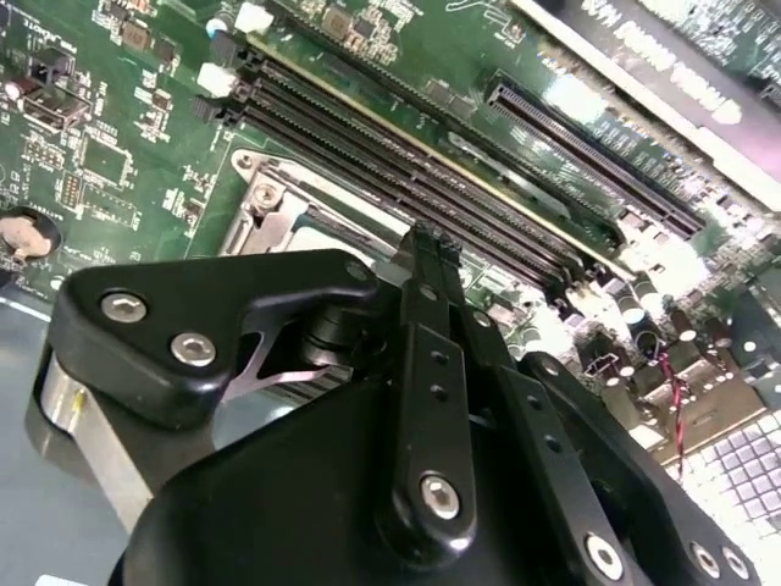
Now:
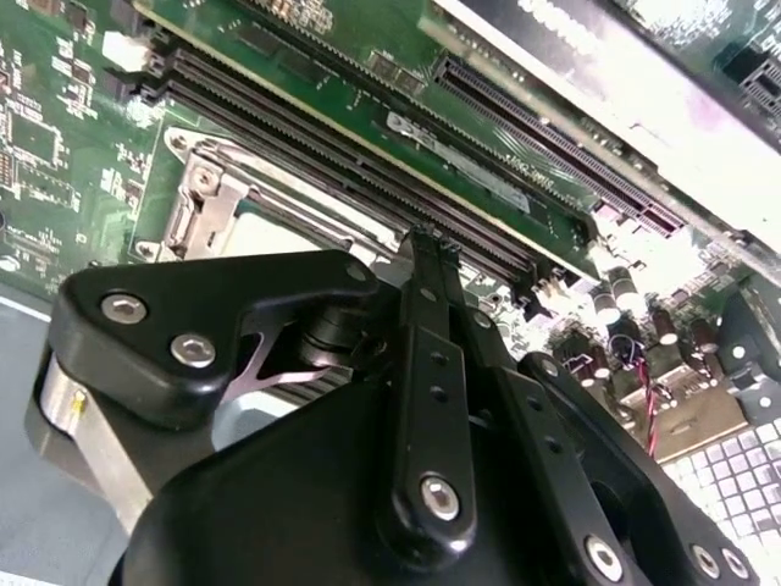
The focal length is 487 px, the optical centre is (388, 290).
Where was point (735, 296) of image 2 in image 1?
[745, 294]
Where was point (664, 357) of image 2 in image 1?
[681, 355]
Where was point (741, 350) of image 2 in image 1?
[752, 345]
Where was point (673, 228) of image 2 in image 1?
[692, 232]
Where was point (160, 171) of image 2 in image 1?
[222, 190]
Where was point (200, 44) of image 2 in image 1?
[300, 70]
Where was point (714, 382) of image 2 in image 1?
[730, 375]
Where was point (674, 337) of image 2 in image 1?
[692, 334]
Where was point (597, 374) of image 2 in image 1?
[622, 372]
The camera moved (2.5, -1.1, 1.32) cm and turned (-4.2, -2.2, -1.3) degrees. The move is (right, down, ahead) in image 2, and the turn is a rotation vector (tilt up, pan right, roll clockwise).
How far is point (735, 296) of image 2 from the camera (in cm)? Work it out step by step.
Same point in image 1: (745, 294)
Lens distortion: small
With the camera's turn undone = (745, 294) rotated by (4.2, 2.2, 1.3) degrees = (775, 266)
Disparity in x = 775 - 735 = 40 px
Pixels from centre = 775 - 388 = 387 px
Depth = (focal length * move right - pixels from centre * move ahead) / disparity = (487 * 2.5 - 387 * 1.32) / 40 = (1217.5 - 510.84) / 40 = 706.66 / 40 = 17.7 cm
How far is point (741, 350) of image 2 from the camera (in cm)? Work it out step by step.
Same point in image 1: (752, 345)
Lens distortion: small
With the camera's turn undone = (752, 345) rotated by (4.2, 2.2, 1.3) degrees = (779, 319)
Disparity in x = 779 - 741 = 38 px
Pixels from centre = 779 - 388 = 391 px
Depth = (focal length * move right - pixels from centre * move ahead) / disparity = (487 * 2.5 - 391 * 1.32) / 38 = (1217.5 - 516.12) / 38 = 701.38 / 38 = 18.5 cm
